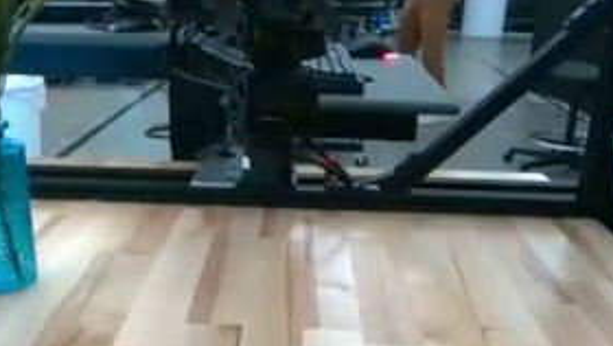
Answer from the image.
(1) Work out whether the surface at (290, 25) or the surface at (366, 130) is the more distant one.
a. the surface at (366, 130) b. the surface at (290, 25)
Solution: a. the surface at (366, 130)
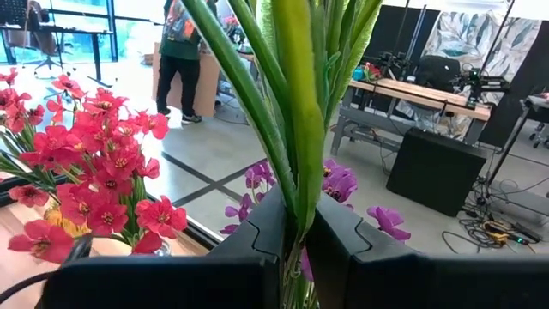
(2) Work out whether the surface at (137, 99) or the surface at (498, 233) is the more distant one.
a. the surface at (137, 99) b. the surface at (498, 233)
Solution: a. the surface at (137, 99)
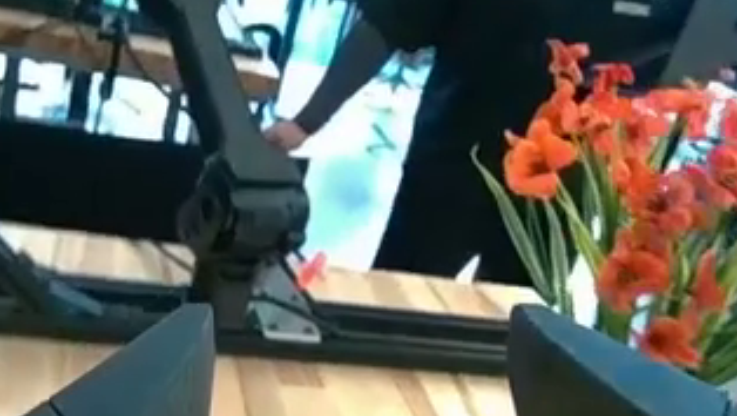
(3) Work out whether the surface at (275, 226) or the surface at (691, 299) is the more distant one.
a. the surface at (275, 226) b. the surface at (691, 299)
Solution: a. the surface at (275, 226)
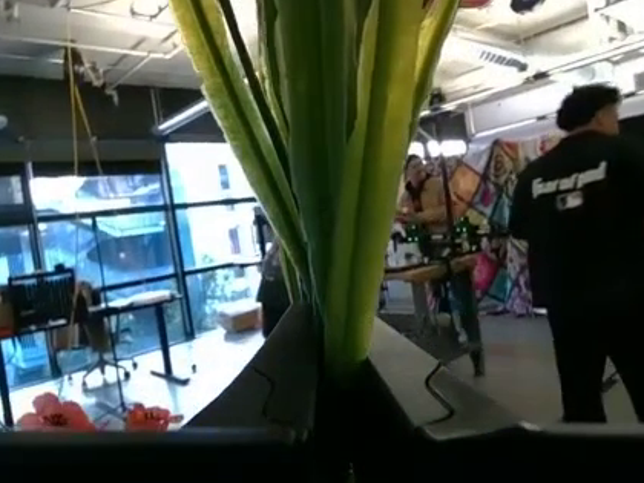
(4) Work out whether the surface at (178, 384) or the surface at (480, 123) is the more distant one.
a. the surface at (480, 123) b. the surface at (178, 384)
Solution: a. the surface at (480, 123)
